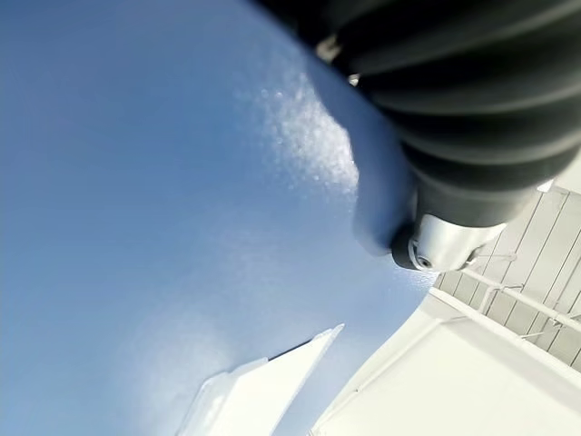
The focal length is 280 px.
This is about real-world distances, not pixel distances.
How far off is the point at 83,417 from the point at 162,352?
0.02 m

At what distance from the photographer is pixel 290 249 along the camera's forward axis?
8.3cm

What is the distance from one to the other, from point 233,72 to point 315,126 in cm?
2.0

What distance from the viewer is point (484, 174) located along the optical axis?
63mm

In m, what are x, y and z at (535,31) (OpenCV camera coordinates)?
(0.032, -0.027, 0.038)

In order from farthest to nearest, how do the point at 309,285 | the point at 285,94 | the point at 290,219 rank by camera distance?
the point at 309,285
the point at 290,219
the point at 285,94

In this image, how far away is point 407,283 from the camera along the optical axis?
13.8cm

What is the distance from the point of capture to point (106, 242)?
0.178 ft

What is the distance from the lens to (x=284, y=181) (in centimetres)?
6.8

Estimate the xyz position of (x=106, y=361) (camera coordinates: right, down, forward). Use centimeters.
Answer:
(-4.5, 3.0, 6.7)

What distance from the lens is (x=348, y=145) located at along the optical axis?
6.9 centimetres

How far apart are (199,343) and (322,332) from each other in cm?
5.2

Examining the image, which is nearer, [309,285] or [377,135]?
[377,135]

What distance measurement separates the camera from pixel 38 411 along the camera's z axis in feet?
0.21

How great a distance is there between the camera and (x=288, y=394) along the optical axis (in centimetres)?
12.5

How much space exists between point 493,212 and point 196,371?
0.313ft

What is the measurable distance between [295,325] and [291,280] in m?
0.02

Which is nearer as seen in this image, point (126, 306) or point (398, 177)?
point (126, 306)

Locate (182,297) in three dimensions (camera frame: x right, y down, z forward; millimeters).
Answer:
(-29, 16, 70)

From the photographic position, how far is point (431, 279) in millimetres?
143

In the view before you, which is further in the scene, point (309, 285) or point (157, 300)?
point (309, 285)

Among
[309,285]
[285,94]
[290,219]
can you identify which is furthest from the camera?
[309,285]

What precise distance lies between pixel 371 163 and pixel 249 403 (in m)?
0.10
